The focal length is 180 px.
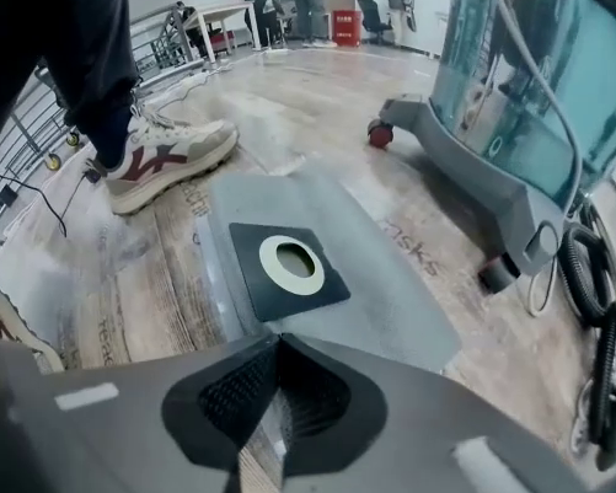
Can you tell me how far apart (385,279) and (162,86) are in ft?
6.745

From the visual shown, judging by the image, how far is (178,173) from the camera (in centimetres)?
27.3

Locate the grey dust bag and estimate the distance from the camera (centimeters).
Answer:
[381, 295], 17.7 centimeters

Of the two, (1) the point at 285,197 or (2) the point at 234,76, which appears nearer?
(1) the point at 285,197

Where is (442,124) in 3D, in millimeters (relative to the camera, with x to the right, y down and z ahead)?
(194, -168, 208)

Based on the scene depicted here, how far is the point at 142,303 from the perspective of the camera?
18.3 centimetres

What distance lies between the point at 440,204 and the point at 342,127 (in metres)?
0.269

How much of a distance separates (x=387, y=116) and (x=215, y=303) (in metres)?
0.391

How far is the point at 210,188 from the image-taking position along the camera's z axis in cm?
26.8

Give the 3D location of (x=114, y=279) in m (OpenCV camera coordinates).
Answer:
(-0.293, 0.054, 0.195)

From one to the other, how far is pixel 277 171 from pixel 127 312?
1.040ft

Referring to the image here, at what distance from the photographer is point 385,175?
295 millimetres

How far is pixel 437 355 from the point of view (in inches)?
6.13

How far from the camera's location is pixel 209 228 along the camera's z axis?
23.7 cm

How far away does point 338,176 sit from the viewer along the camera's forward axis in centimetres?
29.2

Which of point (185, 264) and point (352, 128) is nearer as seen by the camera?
point (185, 264)

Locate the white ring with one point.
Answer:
(292,261)

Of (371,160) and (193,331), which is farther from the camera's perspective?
(371,160)

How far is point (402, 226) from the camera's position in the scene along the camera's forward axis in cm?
24.3
